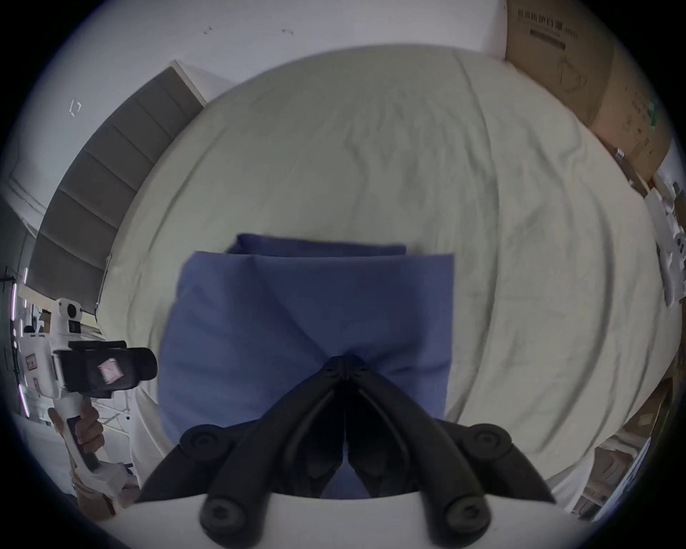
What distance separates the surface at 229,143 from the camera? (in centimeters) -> Approx. 28.0 centimeters.
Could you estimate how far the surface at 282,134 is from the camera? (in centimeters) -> Approx. 24.2 centimeters.
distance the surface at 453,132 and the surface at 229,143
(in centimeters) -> Approx. 35.8 centimeters.
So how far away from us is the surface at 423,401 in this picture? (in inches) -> Approx. 4.2 inches.
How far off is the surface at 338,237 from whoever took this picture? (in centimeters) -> Approx. 16.2 centimeters.
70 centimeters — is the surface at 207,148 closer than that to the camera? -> Yep.
